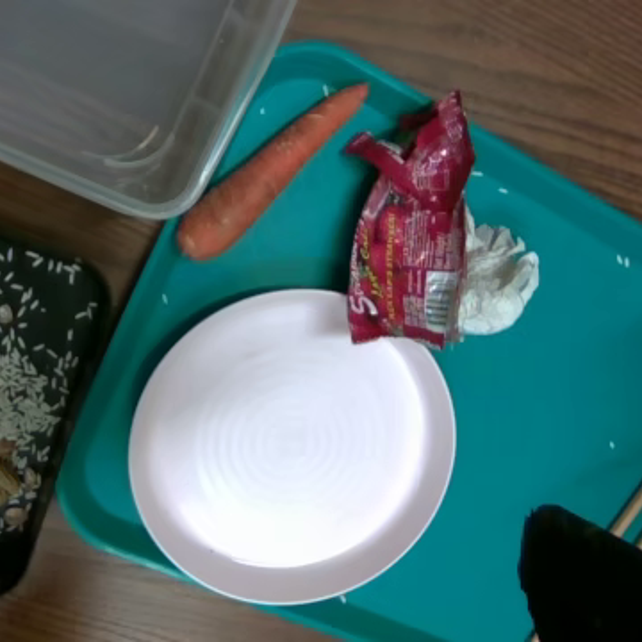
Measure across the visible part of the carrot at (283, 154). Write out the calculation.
Physical span ≈ 12.4 cm
Edges: (184, 254), (352, 86)
Span in the image = √((352 − 184)² + (254 − 86)²) = 238 px
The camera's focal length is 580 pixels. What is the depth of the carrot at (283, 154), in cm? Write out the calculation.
Depth = focal length × physical span / span in the image = 580 × 12.4 / 238 = 30.2 cm
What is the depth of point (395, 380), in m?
0.338
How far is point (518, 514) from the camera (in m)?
0.377
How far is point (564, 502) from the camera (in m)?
0.380
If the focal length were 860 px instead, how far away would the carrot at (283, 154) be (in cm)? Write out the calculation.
Depth = focal length × physical span / span in the image = 860 × 12.4 / 238 = 44.8 cm
